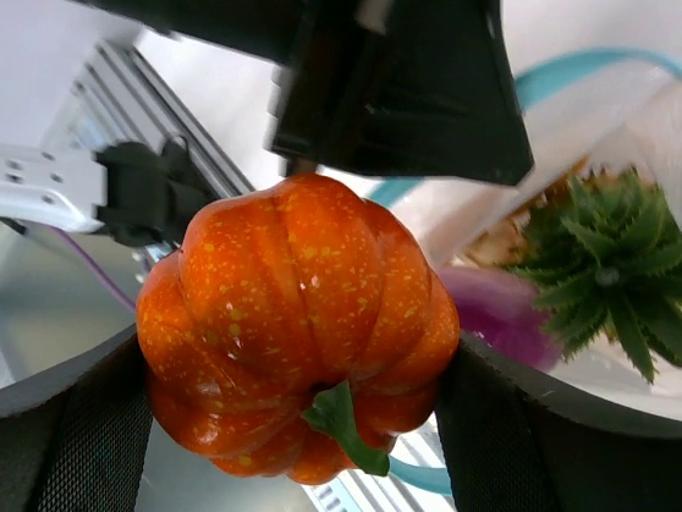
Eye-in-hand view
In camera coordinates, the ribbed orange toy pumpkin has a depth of 9 cm.
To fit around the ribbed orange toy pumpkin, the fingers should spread 7 cm.
